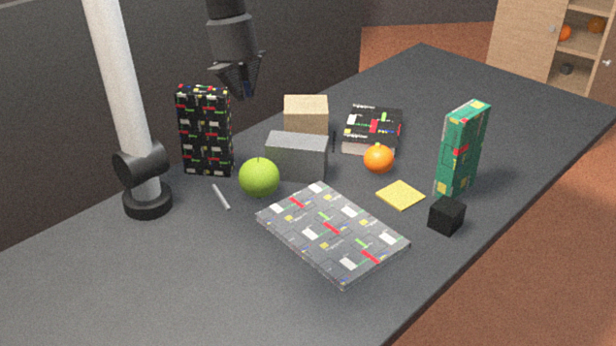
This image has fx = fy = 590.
the book @ x=372, y=129 depth estimate (centimetres) = 131.2
estimated depth of the block @ x=298, y=156 (centimetres) = 116.0
closer to viewer the spot at x=216, y=188 vs the spot at x=132, y=108 = spot at x=132, y=108
direct distance the book @ x=372, y=129–the tile @ x=400, y=196 (centimetres) = 21.4
the tile @ x=400, y=196 camera depth (centimetres) = 115.8
distance from camera to the spot at x=293, y=93 (centimetres) = 182.4
the spot at x=459, y=177 z-depth (centimetres) = 113.4
the spot at x=132, y=108 to the block @ x=298, y=156 dist (centimetres) = 33.5
